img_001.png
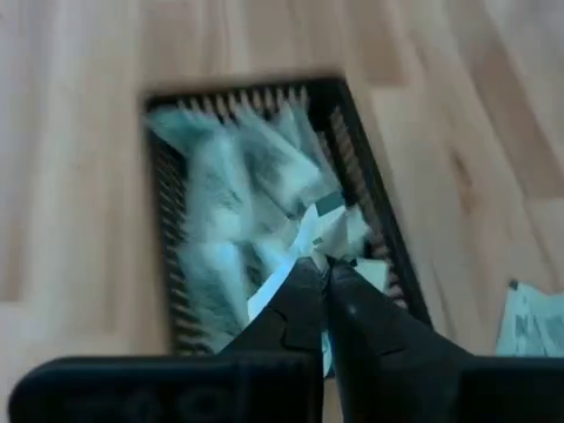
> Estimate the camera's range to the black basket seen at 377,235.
approx. 19.8 cm
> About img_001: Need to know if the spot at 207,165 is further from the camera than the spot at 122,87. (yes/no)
no
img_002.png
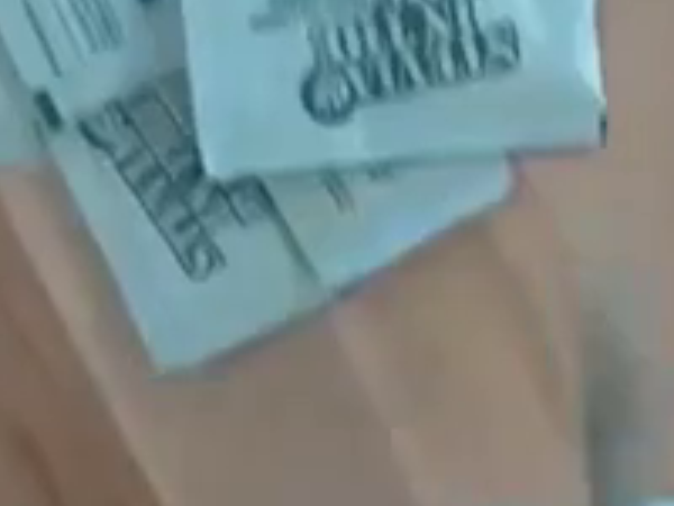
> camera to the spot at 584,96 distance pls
approx. 16.8 cm
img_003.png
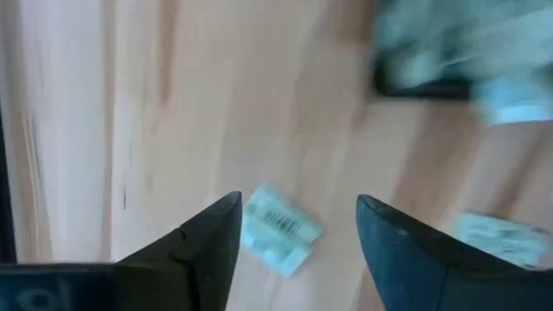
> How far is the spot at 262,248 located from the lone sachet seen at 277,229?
approx. 2.1 cm
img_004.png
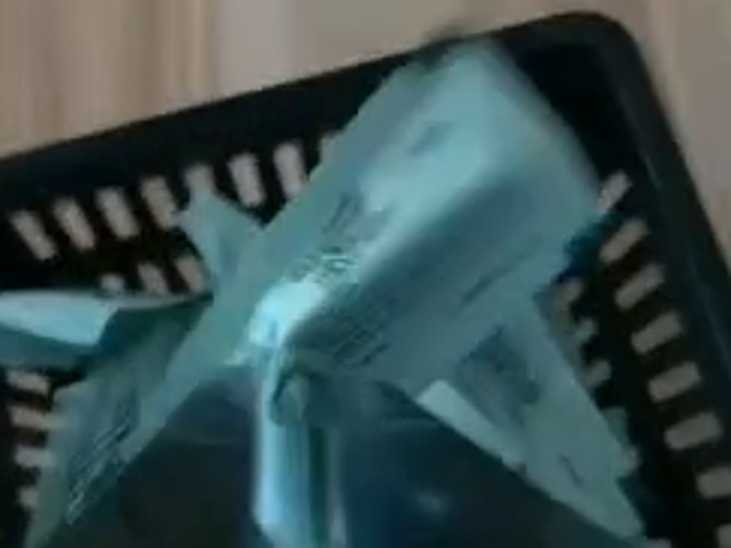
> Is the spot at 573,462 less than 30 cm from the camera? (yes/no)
yes
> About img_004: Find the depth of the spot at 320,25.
approx. 20.2 cm
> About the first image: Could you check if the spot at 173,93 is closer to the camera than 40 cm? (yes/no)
yes
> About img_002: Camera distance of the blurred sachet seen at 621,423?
approx. 17.2 cm
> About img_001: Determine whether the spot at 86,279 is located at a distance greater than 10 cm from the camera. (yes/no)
yes
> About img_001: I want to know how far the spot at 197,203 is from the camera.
approx. 19.2 cm
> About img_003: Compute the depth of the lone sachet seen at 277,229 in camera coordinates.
approx. 22.9 cm
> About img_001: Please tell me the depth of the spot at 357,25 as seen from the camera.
approx. 31.9 cm
